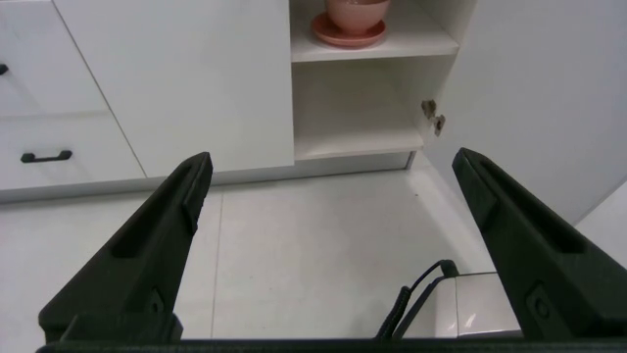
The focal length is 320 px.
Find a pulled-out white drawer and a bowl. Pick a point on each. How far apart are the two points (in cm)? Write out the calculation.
Pulled-out white drawer: at (40, 138), depth ~ 68.4 cm
Bowl: at (356, 15), depth ~ 65.2 cm
Gap in the image plane ~ 73.2 cm
Depth gap = 68.4 - 65.2 = 3.2 cm
Distance = sqrt(gap in the image plane**2 + depth gap**2) = sqrt(73.2**2 + 3.2**2) = 73.3 cm
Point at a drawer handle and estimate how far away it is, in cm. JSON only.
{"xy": [29, 158], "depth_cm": 70.2}
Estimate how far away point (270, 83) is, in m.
0.664
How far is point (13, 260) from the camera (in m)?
0.761
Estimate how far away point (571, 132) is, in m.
0.501
